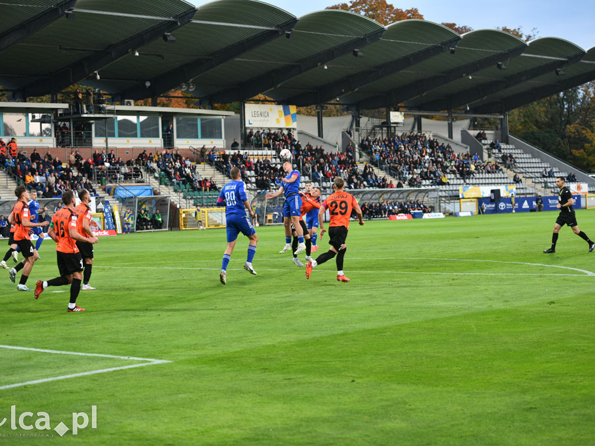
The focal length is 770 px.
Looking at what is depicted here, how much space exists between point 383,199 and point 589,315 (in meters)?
48.5

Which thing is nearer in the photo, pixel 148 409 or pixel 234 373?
pixel 148 409

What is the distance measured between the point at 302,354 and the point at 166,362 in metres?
1.41

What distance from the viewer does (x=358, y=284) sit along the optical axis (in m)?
14.4

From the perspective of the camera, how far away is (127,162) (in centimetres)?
5309

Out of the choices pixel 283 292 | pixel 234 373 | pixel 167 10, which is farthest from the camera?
pixel 167 10

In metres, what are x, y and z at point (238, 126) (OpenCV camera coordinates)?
(-5.19, -8.44, 66.98)

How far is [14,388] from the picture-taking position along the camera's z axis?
670cm

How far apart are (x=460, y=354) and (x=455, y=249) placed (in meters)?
15.6

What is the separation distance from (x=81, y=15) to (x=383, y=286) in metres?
34.2

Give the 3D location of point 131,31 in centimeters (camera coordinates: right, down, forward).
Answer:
(-1007, -1166, 4656)

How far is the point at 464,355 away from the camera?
25.2 feet

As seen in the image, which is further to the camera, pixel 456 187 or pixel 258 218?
pixel 456 187

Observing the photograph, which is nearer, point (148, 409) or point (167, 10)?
point (148, 409)

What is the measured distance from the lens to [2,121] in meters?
52.0

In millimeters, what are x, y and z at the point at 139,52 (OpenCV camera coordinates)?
(-10531, -11358, 51094)

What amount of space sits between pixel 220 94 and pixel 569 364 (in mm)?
60197

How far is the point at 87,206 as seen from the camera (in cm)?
1290

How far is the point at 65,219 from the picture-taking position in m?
11.9

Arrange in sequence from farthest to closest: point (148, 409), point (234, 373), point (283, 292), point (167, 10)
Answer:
point (167, 10)
point (283, 292)
point (234, 373)
point (148, 409)

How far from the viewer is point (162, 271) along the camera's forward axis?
18.3 m

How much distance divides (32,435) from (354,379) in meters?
2.77

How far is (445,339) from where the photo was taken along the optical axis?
858 cm
